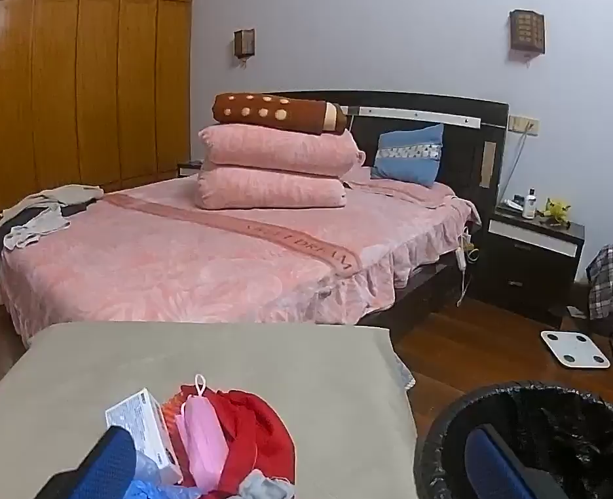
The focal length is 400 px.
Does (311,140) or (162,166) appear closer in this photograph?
(311,140)

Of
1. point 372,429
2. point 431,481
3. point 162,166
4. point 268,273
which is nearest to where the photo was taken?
point 431,481

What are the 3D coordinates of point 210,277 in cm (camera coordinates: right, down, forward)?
(-23.0, 6.3, 95.1)

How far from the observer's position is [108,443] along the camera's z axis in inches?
3.42

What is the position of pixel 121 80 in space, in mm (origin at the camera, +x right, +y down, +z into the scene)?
(-1553, -1520, 3006)

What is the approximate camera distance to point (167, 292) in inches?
33.66

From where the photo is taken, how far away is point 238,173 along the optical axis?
156.2 cm

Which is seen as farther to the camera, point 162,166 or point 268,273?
point 162,166

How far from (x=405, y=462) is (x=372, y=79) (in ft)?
8.169

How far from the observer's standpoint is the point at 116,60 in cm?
290.7

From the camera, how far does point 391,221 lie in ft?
5.007

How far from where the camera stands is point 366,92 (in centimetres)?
245.4

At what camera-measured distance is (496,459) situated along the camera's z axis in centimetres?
8.2

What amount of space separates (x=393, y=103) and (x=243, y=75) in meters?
1.427

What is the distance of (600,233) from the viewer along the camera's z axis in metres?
1.736

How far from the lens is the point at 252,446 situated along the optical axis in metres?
0.315

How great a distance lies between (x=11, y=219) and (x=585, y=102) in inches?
110.89

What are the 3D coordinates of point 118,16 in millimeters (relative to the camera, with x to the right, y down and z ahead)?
(-1555, -2078, 2775)

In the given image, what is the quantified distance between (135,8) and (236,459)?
12.367ft

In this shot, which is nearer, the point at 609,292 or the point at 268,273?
the point at 268,273

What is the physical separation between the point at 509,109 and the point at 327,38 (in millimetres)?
1329

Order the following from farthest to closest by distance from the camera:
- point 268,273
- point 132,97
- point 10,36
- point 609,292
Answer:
point 132,97 > point 10,36 > point 609,292 > point 268,273

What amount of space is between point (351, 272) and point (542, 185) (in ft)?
4.772
